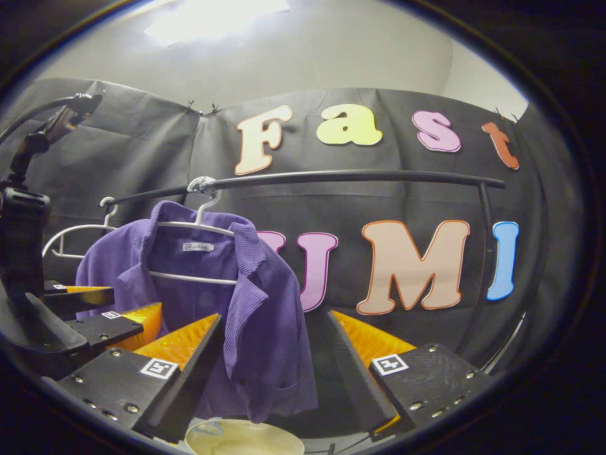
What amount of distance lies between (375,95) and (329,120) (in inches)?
10.79

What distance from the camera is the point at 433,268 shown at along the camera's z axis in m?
0.481

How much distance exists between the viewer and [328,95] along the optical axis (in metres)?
0.707

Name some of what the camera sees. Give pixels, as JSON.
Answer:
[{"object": "empty white hanger", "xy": [75, 237]}, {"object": "pale hamper", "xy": [243, 439]}]

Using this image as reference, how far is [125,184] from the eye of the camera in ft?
1.587

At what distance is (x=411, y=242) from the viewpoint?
0.506 m

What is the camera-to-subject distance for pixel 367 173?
0.862ft

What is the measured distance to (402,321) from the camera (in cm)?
49.7

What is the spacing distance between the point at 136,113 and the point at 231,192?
63.3 centimetres

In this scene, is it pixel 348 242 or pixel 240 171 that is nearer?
pixel 348 242

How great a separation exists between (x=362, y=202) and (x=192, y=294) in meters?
0.521

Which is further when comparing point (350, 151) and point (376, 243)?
point (350, 151)

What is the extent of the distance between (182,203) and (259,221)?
1.212ft

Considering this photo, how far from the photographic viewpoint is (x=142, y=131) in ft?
1.781

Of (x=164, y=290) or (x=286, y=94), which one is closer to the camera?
(x=164, y=290)

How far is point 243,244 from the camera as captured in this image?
30.4cm

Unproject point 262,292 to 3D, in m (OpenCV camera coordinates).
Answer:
(-0.054, 0.103, 0.262)

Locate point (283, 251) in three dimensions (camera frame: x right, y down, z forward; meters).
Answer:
(-0.064, 0.091, 0.655)
